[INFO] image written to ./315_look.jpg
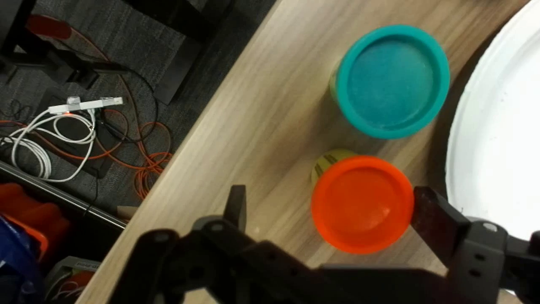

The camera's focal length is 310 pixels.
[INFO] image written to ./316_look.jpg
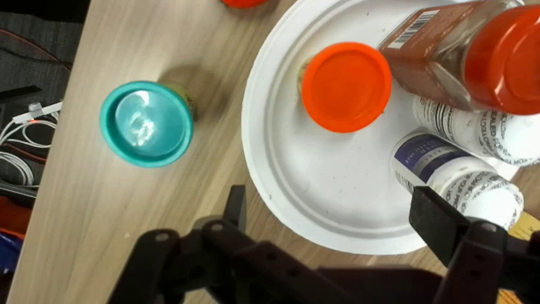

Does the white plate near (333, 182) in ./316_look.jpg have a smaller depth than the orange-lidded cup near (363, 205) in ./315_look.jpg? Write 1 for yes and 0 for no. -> 0
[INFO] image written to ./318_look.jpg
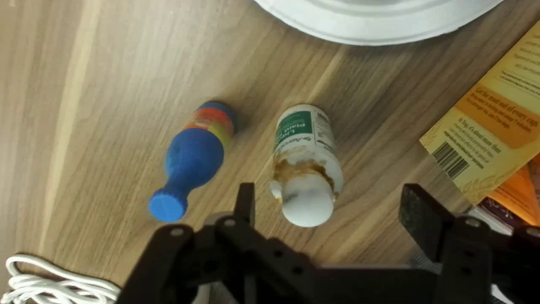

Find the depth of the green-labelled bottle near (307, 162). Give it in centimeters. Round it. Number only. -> 17
